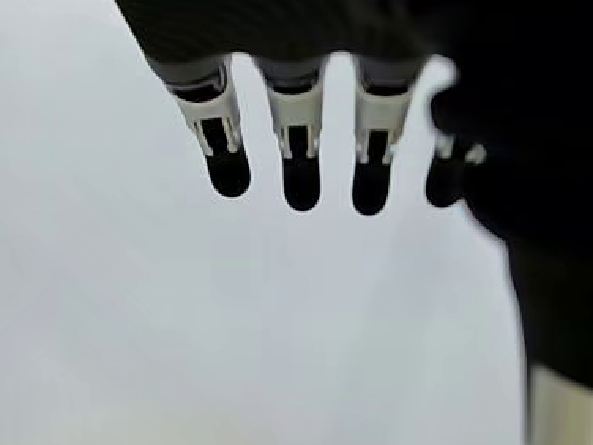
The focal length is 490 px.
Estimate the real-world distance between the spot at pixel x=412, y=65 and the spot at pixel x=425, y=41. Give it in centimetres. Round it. 3
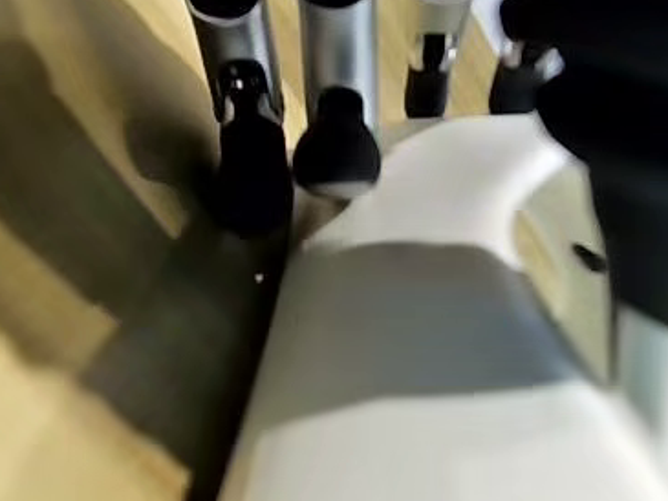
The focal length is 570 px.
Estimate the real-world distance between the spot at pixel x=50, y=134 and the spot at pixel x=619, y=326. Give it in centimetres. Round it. 12
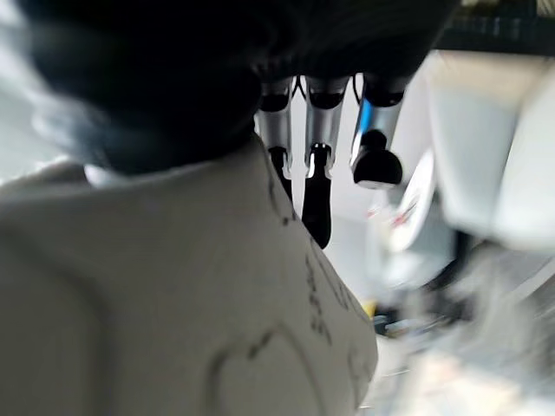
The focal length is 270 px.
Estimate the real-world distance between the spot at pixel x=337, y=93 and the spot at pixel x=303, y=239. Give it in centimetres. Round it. 6
